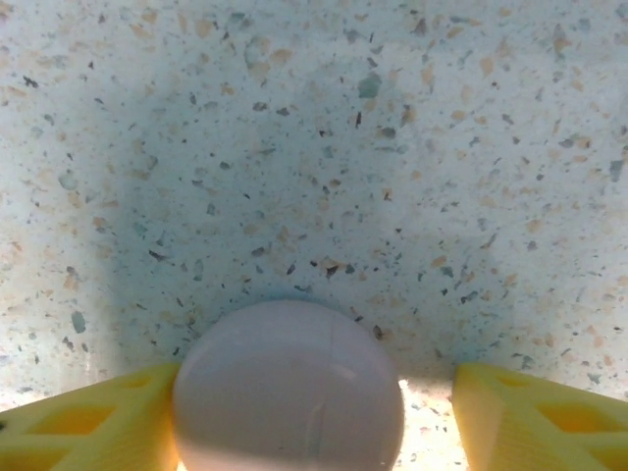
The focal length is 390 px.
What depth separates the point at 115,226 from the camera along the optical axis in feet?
0.280

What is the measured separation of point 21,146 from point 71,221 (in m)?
0.018

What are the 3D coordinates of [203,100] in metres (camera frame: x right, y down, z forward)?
(-0.023, -0.028, 0.078)

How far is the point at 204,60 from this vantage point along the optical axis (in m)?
0.076

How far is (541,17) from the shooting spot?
0.240 feet

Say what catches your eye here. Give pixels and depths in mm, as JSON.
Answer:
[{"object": "round pale pink charging case", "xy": [289, 388], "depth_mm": 72}]

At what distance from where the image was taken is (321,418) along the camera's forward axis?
0.073 meters

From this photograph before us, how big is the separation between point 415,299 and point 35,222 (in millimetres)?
88

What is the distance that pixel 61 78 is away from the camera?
0.078 m

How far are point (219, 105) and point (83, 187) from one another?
35mm

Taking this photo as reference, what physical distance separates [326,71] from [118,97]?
4.3 centimetres

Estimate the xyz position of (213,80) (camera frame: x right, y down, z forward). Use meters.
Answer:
(-0.021, -0.032, 0.077)

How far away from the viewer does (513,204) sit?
3.23 inches

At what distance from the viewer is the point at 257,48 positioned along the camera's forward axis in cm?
7.6

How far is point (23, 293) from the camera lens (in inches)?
3.54
